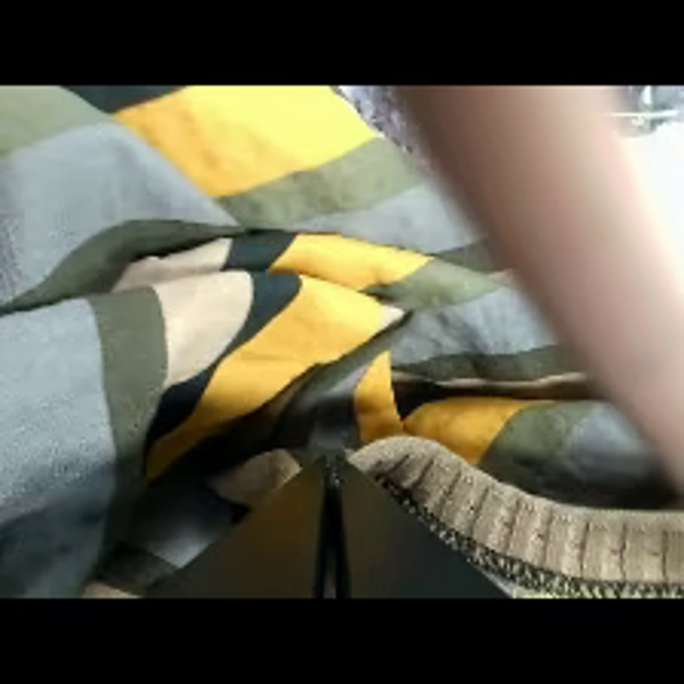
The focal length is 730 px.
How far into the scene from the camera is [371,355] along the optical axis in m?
0.192

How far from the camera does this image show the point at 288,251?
16.8 cm

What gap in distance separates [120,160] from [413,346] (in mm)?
96

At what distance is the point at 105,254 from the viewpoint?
0.479ft

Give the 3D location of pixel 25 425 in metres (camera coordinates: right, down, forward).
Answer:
(-0.049, 0.012, 0.122)

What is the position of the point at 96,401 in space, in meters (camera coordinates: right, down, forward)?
(-0.039, 0.008, 0.130)

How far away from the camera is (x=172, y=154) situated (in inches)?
6.12

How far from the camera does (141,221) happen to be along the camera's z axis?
14.9 centimetres

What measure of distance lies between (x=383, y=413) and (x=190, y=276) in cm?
7.3

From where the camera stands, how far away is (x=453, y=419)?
22.3 centimetres

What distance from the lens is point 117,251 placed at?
0.485 ft

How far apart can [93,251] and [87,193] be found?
0.44 inches

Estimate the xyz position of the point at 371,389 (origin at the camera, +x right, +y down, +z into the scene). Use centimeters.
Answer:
(1.4, 0.9, 19.6)

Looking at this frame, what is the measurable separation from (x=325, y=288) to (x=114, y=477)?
65mm

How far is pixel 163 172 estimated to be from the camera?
0.150 metres

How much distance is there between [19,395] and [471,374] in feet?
0.441

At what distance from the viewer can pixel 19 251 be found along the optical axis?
13.4 cm
